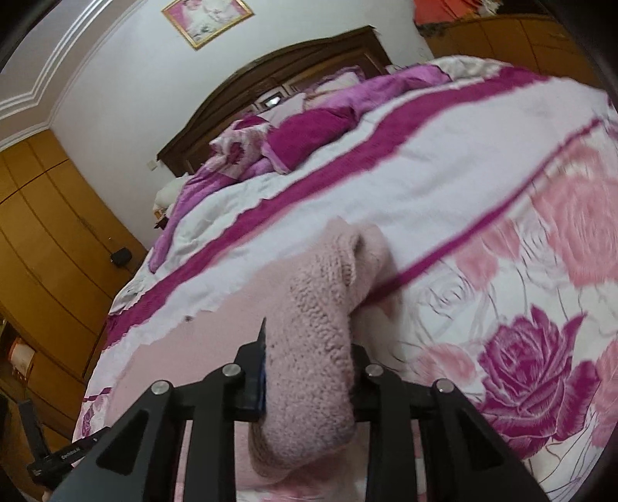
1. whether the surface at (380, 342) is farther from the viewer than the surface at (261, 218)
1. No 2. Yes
1
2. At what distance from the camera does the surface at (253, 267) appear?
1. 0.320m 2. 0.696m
1
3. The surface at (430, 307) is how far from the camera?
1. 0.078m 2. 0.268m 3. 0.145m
3
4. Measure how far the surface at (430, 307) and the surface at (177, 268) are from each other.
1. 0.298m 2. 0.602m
2
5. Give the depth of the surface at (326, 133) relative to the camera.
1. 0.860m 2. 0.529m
2
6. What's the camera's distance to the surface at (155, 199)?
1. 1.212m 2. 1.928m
2
